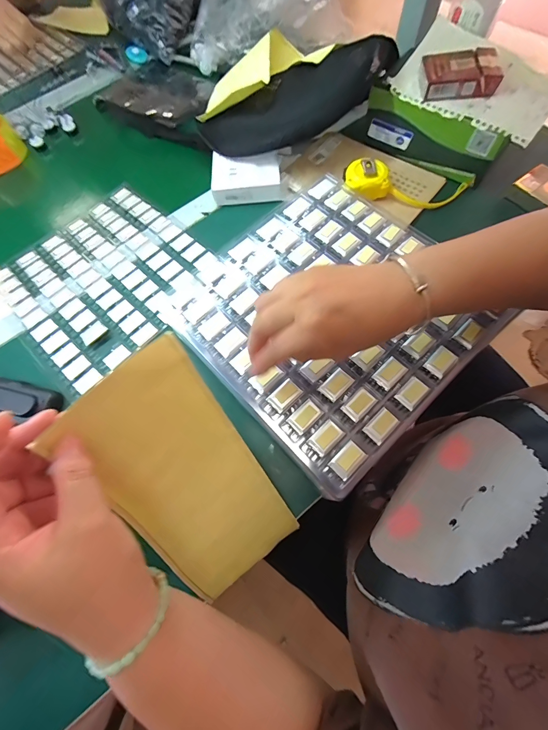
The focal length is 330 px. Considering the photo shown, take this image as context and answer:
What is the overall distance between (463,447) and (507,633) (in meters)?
0.134

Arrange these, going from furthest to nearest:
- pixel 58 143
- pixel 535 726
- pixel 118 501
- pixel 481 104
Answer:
pixel 58 143 > pixel 481 104 > pixel 118 501 > pixel 535 726

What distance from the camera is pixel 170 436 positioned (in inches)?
9.78

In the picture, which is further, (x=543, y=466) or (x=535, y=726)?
(x=543, y=466)

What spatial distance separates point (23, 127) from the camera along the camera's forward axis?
589mm

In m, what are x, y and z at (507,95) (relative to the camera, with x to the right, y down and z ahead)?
(0.290, -0.335, 0.403)

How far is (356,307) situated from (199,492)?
0.202 metres

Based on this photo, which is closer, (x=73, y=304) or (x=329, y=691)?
(x=329, y=691)

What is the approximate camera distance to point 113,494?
0.804 feet

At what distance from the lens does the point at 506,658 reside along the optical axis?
0.555ft

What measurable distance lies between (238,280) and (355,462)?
0.221m

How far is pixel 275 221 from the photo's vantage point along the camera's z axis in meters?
0.379

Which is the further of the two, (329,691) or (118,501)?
(329,691)

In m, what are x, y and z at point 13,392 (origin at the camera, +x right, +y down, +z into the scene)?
(-0.294, 0.031, 0.366)

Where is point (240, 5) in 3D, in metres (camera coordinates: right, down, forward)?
(-0.061, -0.644, 0.582)

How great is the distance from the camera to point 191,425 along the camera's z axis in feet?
0.836

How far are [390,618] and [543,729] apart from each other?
8.5cm

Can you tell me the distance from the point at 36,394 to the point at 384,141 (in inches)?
23.05

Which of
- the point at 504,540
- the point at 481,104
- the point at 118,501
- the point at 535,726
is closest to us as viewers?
the point at 535,726

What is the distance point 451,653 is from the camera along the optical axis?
7.36 inches

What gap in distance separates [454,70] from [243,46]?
15.74 inches

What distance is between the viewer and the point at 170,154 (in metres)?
0.686

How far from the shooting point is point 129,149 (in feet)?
2.210
